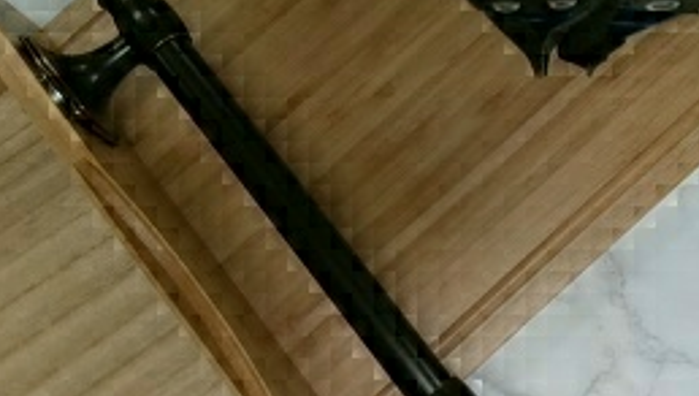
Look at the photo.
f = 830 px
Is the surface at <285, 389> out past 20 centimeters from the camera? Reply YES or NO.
YES
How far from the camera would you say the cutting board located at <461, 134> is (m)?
That's 0.430 meters.
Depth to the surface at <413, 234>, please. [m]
About 0.424 meters.
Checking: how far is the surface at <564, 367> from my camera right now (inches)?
It's roughly 16.3 inches from the lens.
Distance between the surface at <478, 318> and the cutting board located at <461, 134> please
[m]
My estimate is 0.095 meters.
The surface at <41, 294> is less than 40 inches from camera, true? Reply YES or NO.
YES
